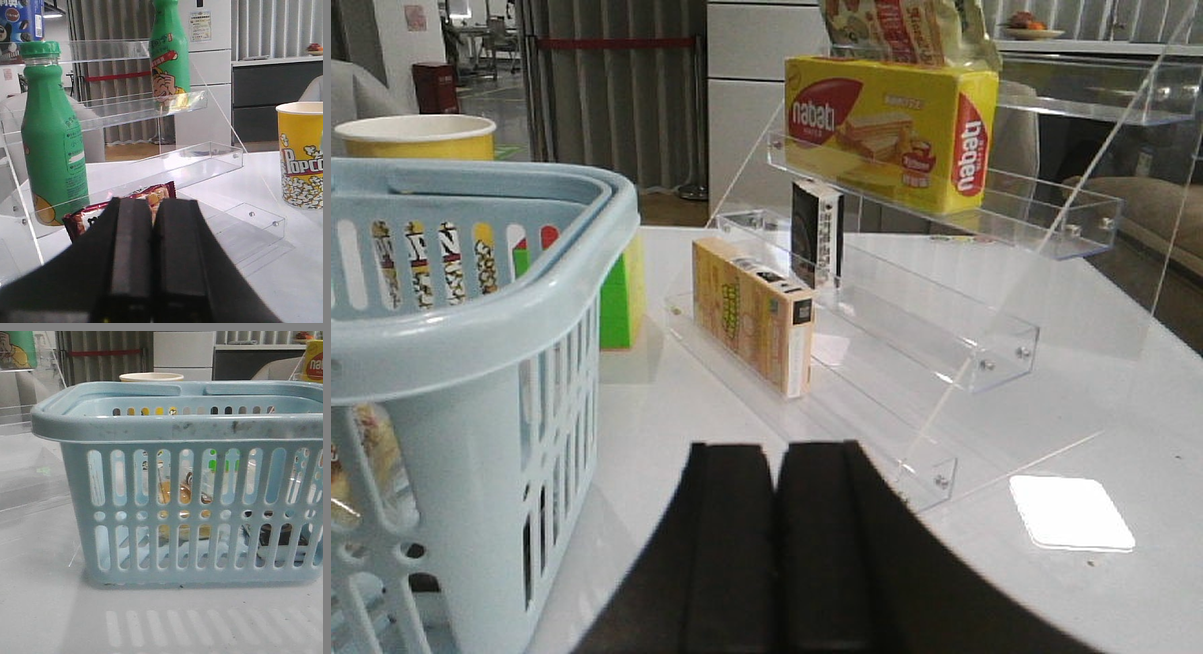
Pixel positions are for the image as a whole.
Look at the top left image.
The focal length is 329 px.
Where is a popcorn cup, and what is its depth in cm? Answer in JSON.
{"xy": [310, 151], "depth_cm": 55.6}
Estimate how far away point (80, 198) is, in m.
0.382
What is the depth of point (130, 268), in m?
0.076
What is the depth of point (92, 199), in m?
0.392
